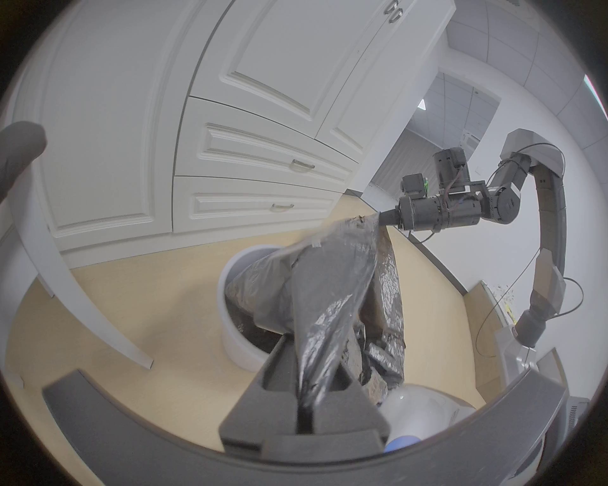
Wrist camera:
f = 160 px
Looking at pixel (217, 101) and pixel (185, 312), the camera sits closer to pixel (217, 101).
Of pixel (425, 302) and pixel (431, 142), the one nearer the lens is pixel (425, 302).
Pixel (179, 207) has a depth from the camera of 376 millimeters.
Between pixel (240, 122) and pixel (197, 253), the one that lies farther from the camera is pixel (197, 253).
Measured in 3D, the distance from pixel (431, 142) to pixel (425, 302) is 6080 millimeters.
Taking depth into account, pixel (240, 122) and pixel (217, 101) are 78 millimeters apart.
